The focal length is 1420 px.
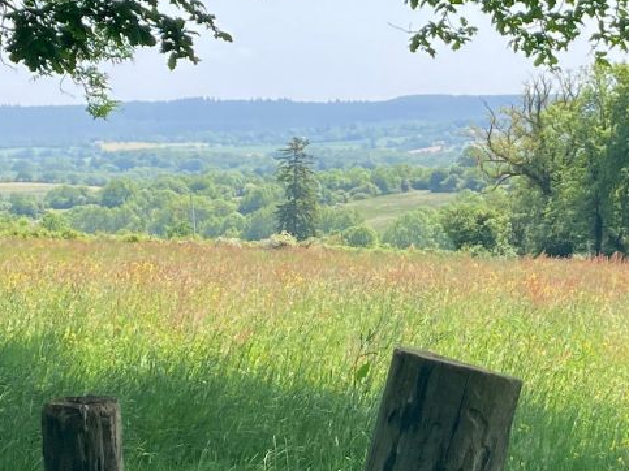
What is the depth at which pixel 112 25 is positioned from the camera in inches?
237

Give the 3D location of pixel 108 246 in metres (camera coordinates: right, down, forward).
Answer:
(-3.95, 0.22, 27.98)

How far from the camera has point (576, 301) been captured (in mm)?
15022

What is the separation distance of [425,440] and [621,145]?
5384 centimetres

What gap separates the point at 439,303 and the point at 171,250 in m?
12.9

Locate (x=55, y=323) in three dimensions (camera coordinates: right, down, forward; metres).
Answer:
(-1.78, 0.61, 9.99)

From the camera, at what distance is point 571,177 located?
57.0 metres

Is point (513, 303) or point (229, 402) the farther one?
point (513, 303)

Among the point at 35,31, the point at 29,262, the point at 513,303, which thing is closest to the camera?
the point at 35,31

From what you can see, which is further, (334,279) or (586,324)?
(334,279)

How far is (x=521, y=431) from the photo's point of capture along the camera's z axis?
24.0 ft

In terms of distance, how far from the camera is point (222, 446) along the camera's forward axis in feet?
22.9

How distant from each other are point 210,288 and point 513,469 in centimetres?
750

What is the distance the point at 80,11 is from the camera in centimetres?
596

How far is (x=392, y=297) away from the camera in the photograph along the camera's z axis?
13.5m

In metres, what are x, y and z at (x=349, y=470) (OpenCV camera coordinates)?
(0.17, 1.09, 6.58)

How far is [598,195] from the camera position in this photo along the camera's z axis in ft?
187

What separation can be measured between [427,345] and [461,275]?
7.34 m

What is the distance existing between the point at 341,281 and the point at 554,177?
45962mm

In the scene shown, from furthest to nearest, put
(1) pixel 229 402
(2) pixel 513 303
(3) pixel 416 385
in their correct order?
(2) pixel 513 303, (1) pixel 229 402, (3) pixel 416 385

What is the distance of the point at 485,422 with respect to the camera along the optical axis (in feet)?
8.84

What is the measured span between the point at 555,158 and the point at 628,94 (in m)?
5.36

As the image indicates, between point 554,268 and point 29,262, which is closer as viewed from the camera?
point 29,262
